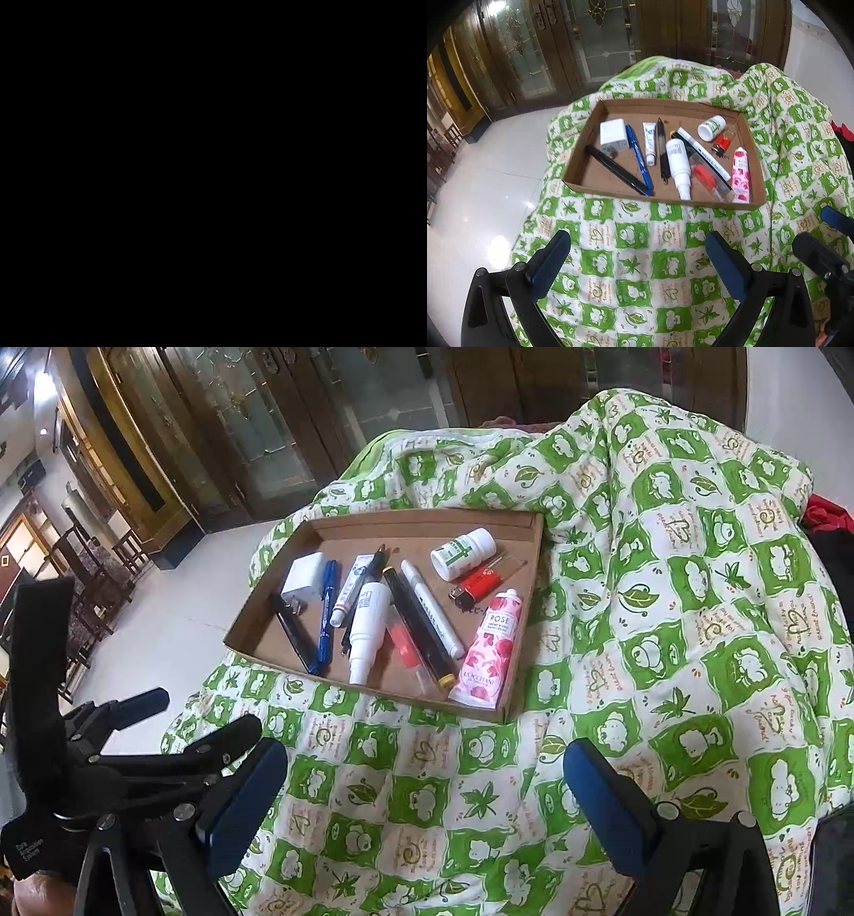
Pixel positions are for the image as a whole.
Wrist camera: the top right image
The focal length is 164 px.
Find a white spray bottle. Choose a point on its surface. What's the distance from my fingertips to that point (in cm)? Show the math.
Where the fingertips would meet: pixel (638, 225), depth ≈ 13.1 cm
White spray bottle: pixel (678, 167), depth ≈ 22.4 cm
Ahead = object depth − fingertip depth = 22.4 − 13.1 = 9.3 cm
Right of the fingertips ≈ 5.7 cm
Down from the fingertips ≈ -5.6 cm
Straight-line distance = √(ahead² + right² + down²) = √(9.3² + 5.7² + (-5.6)²) = 12.3 cm
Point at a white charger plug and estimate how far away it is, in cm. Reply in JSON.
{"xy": [613, 134], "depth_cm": 26.5}
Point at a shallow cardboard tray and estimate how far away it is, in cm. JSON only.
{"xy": [751, 150], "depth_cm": 23.1}
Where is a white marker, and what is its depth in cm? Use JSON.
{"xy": [703, 154], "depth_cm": 24.8}
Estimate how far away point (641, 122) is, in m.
0.32
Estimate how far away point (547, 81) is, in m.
1.11
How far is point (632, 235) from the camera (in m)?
0.21
